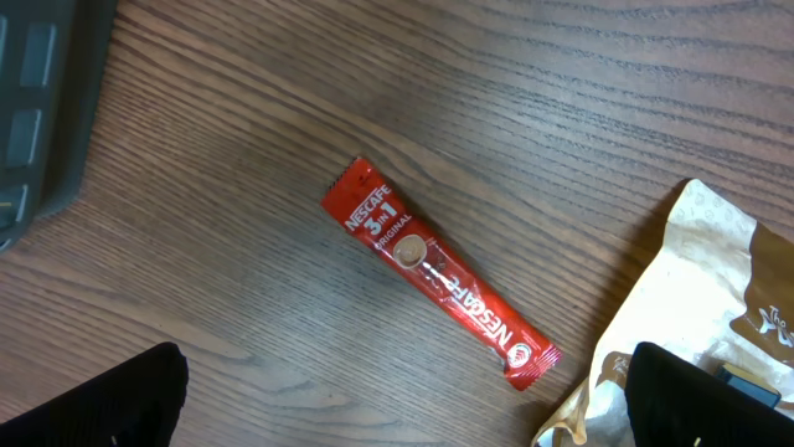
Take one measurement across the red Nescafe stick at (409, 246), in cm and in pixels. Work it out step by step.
Real span ≈ 15.5 cm
Edges: (339, 178), (539, 375)
Span in pixels = √((539 − 339)² + (375 − 178)²) = 281 px
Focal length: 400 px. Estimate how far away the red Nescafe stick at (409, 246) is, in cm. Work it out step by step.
Distance from the camera = focal length × real span / span in pixels = 400 × 15.5 / 281 = 22.1 cm
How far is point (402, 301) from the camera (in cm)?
23.1
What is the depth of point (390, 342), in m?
0.24
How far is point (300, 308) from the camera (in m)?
0.24
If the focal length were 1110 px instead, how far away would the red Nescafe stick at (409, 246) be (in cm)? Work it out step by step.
Distance from the camera = focal length × real span / span in pixels = 1110 × 15.5 / 281 = 61.2 cm
